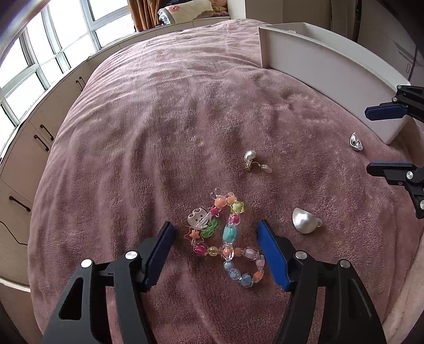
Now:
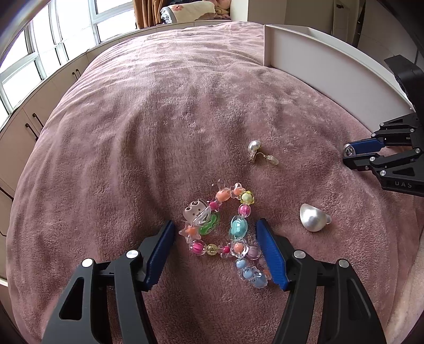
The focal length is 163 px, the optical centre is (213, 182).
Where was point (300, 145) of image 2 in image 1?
[293, 152]
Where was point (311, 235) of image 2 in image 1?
[302, 237]
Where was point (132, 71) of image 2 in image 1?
[134, 83]
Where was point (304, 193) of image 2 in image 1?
[296, 199]
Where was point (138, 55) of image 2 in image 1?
[139, 64]
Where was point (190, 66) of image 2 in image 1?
[189, 76]
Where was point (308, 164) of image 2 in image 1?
[300, 170]
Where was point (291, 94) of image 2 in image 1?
[287, 98]
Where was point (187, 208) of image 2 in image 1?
[191, 214]
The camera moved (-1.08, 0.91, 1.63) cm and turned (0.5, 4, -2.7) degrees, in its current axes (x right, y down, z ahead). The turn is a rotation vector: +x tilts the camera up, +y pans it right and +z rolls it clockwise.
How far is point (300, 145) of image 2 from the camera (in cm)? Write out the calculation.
Match in image 1: (293, 152)
Lens distortion: too large to triangulate
Estimated depth ≈ 14.0 cm
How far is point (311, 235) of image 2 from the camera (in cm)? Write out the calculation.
Match in image 1: (302, 237)
Lens distortion: too large to triangulate
Estimated depth ≈ 10.1 cm
